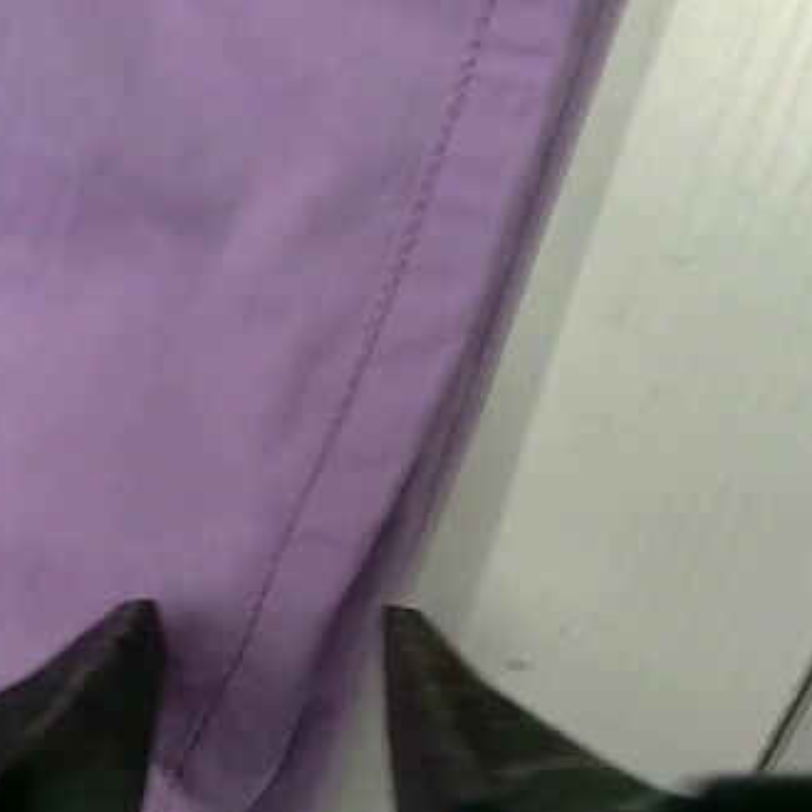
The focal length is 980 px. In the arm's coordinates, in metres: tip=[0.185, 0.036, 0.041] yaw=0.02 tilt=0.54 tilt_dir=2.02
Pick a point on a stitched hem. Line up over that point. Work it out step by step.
Stitched hem: pixel (350, 414)
Where the gripper would land: (294, 587)
Gap right in the image ≈ 0.009 m
Gap up in the image ≈ 0.029 m
Image right, in the arm's axes = (cos(yaw), sin(yaw)) = (cos(0.02), sin(0.02)) = (1.000, 0.020)
Image up, in the arm's axes = (-sin(yaw), cos(yaw)) = (-0.020, 1.000)
Move = gap right × image right + gap up × image up = 0.009 × (1.000, 0.020) + 0.029 × (-0.020, 1.000) = (0.008, 0.029) m
New position = tip + move = (0.185, 0.036) + (0.008, 0.029) = (0.193, 0.065) m
Length of the move = √(0.008² + 0.029²) = 0.030 m
Already lined up (within 0.02 m)? 0.030 ≥ 0.02, so no
